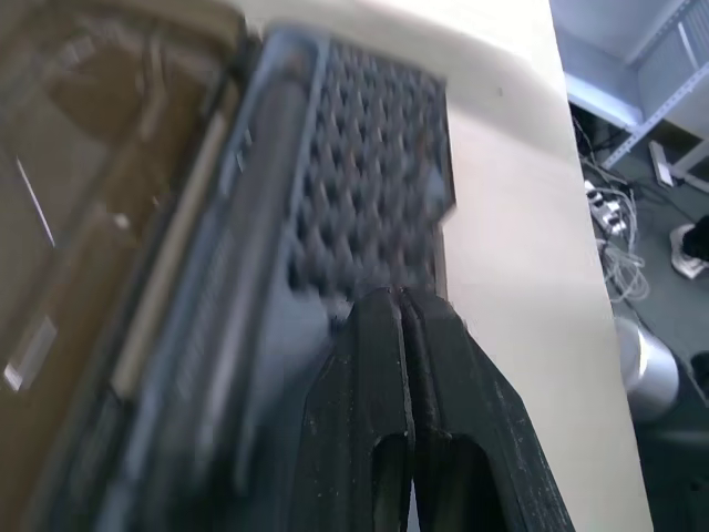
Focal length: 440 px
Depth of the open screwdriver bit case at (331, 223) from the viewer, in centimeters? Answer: about 11.5 cm
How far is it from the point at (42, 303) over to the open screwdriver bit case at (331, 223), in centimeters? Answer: about 7.0 cm
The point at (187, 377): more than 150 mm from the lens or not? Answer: nope
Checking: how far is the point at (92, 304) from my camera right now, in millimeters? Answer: about 101 mm
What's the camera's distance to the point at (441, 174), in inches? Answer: about 5.7 in
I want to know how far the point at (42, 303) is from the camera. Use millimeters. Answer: about 98 mm
